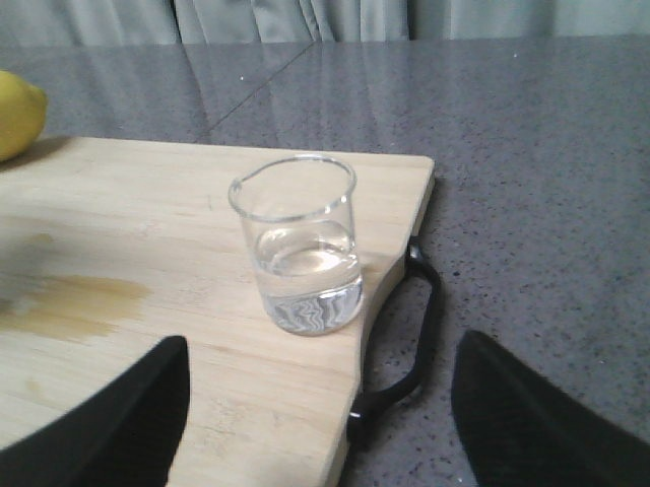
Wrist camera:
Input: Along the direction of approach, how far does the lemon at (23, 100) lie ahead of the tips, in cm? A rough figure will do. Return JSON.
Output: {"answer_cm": 28}
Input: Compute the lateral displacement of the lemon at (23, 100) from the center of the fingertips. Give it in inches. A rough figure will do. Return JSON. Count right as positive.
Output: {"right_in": -9}
